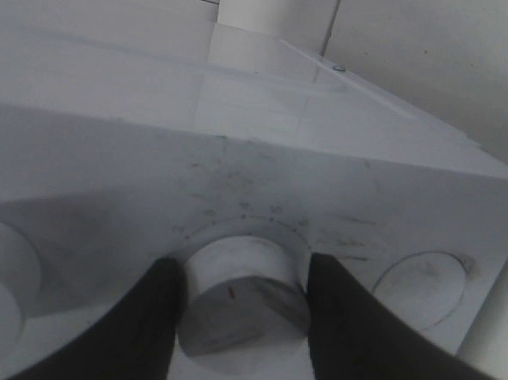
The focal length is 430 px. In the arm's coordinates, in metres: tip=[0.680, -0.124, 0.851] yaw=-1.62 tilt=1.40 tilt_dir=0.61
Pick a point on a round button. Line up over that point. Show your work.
Round button: pixel (421, 283)
Going straight down, the gripper lands at: (240, 287)
Error right in the picture ≈ -0.008 m, ignoring height (the point only appears right of the landing spot because of the viewpoint)
Error up in the picture ≈ 0.009 m
Picture right, in the arm's axes = (cos(yaw), sin(yaw)) = (cos(-1.62), sin(-1.62)) = (-0.049, -0.999)
Picture up, in the arm's axes = (-sin(yaw), cos(yaw)) = (0.999, -0.049)
Move = error right × picture right + error up × picture up = -0.008 × (-0.049, -0.999) + 0.009 × (0.999, -0.049) = (0.009, 0.008) m
Target = tip + move = (0.680, -0.124) + (0.009, 0.008) = (0.689, -0.116) m
Length of the move = √(0.009² + 0.008²) = 0.012 m
Already lined up (within 0.02 m)? 0.012 < 0.02, so yes
